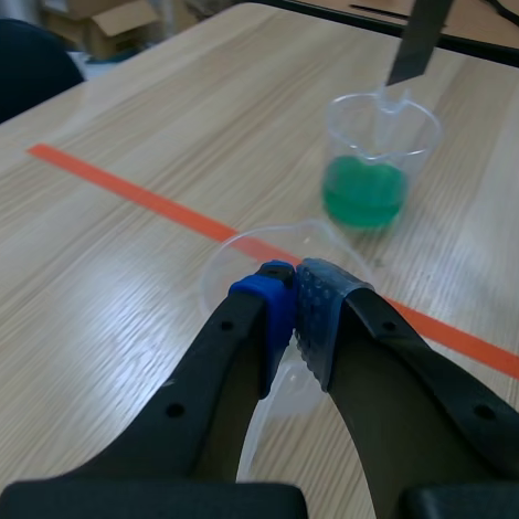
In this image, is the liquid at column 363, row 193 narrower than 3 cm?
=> no
